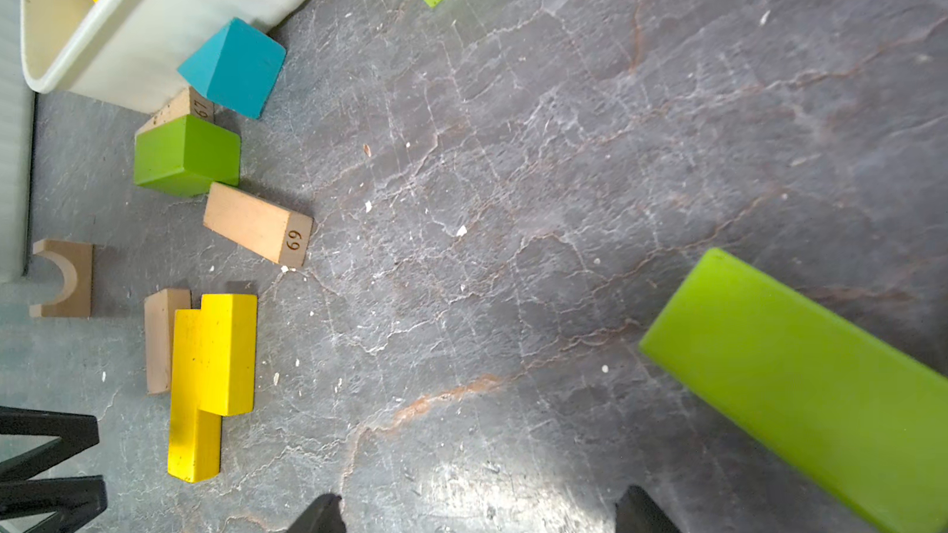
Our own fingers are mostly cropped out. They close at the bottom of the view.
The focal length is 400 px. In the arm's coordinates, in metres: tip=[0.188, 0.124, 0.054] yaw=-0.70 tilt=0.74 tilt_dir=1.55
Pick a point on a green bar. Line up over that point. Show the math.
Green bar: at (904, 444)
Going straight down, the gripper lands at: (545, 468)
Offset right in the image ≈ 0.081 m
Offset up in the image ≈ 0.024 m
Image right, in the arm's axes = (cos(yaw), sin(yaw)) = (cos(-0.70), sin(-0.70)) = (0.765, -0.644)
Image up, in the arm's axes = (-sin(yaw), cos(yaw)) = (0.644, 0.765)
Move = offset right × image right + offset up × image up = 0.081 × (0.765, -0.644) + 0.024 × (0.644, 0.765) = (0.077, -0.034) m
Goal = tip + move = (0.188, 0.124) + (0.077, -0.034) = (0.265, 0.090) m
Distance to move = √(0.077² + (-0.034)²) = 0.084 m
Already lined up (within 0.02 m)? 0.084 ≥ 0.02, so no
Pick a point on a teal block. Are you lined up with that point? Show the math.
Teal block: at (234, 67)
Going straight down, the gripper lands at: (545, 468)
Offset right in the image ≈ -0.157 m
Offset up in the image ≈ 0.171 m
Image right, in the arm's axes = (cos(yaw), sin(yaw)) = (cos(-0.70), sin(-0.70)) = (0.765, -0.644)
Image up, in the arm's axes = (-sin(yaw), cos(yaw)) = (0.644, 0.765)
Move = offset right × image right + offset up × image up = -0.157 × (0.765, -0.644) + 0.171 × (0.644, 0.765) = (-0.010, 0.232) m
Goal = tip + move = (0.188, 0.124) + (-0.010, 0.232) = (0.178, 0.356) m
Distance to move = √((-0.010)² + 0.232²) = 0.232 m
Lined up (within 0.02 m)? 0.232 ≥ 0.02, so no
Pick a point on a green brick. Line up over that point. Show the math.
Green brick: at (187, 155)
Going straight down, the gripper lands at: (545, 468)
Offset right in the image ≈ -0.188 m
Offset up in the image ≈ 0.130 m
Image right, in the arm's axes = (cos(yaw), sin(yaw)) = (cos(-0.70), sin(-0.70)) = (0.765, -0.644)
Image up, in the arm's axes = (-sin(yaw), cos(yaw)) = (0.644, 0.765)
Move = offset right × image right + offset up × image up = -0.188 × (0.765, -0.644) + 0.130 × (0.644, 0.765) = (-0.060, 0.221) m
Goal = tip + move = (0.188, 0.124) + (-0.060, 0.221) = (0.128, 0.345) m
Distance to move = √((-0.060)² + 0.221²) = 0.229 m
Already lined up (within 0.02 m)? 0.229 ≥ 0.02, so no
